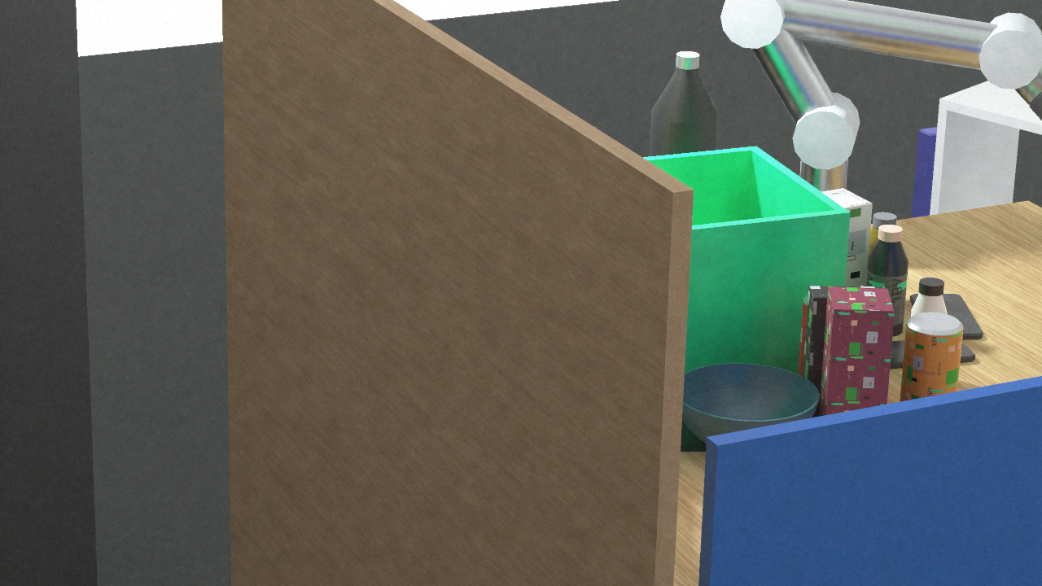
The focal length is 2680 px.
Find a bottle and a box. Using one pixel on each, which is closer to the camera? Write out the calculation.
Bottle: at (890, 270), depth ≈ 338.0 cm
Box: at (856, 349), depth ≈ 301.6 cm
Depths: 301.6 < 338.0
Closer: box
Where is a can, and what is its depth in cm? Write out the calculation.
Pixel: (931, 356)
Opposite edges: (903, 355), (960, 360)
Size in the image = √((960 - 903)² + (360 - 355)²) = 57 px
Actual size ≈ 6.6 cm
Depth = focal length · actual size / size in the image = 2680 · 6.6 / 57 = 310.3 cm
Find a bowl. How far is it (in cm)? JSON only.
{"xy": [744, 398], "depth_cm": 315.2}
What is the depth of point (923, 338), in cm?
311.6
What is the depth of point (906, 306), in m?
3.514
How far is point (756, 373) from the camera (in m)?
3.152
